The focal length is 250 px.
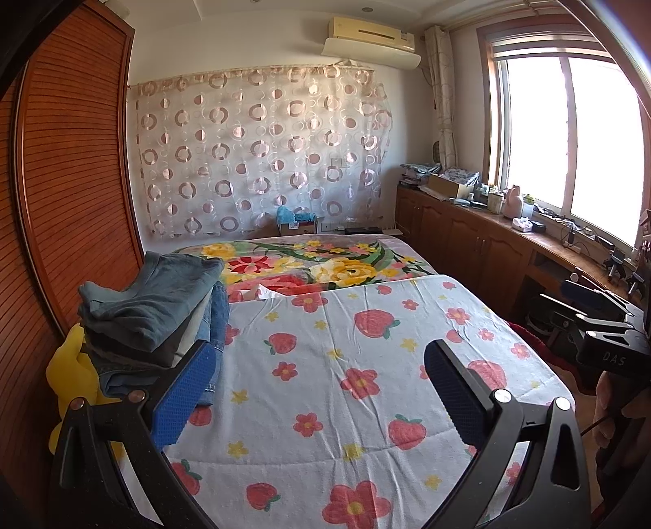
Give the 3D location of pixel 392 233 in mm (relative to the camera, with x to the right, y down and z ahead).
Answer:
(659, -388, 2220)

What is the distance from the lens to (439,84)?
153.4 cm

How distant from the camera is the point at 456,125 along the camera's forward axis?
1.69 meters

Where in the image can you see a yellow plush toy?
(77, 374)

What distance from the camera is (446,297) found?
0.49 metres

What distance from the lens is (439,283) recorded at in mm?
536

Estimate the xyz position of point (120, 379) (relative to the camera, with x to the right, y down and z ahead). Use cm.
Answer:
(-23.1, 11.9, 20.7)

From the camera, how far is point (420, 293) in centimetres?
50.3

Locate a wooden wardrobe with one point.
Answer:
[69,183]

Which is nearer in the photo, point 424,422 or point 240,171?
point 424,422

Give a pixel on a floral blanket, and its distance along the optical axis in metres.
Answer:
(326, 265), 1.208 metres

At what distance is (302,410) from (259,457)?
0.265 feet

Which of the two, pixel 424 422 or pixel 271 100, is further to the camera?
pixel 271 100

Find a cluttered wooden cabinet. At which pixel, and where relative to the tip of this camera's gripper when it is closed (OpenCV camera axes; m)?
(488,228), offset (1.051, -0.333, 1.173)

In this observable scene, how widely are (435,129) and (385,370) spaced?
2442 millimetres

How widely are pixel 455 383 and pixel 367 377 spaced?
266 mm

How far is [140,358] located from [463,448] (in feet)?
1.26

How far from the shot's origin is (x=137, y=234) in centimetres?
100.8

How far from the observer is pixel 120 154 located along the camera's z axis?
0.77m

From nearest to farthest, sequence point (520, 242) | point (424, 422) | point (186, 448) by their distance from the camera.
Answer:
point (186, 448) < point (424, 422) < point (520, 242)

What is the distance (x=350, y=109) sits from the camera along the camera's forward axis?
177.4 cm

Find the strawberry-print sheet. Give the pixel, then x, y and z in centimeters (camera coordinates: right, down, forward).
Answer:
(346, 366), at (3.7, 12.7, 33.9)
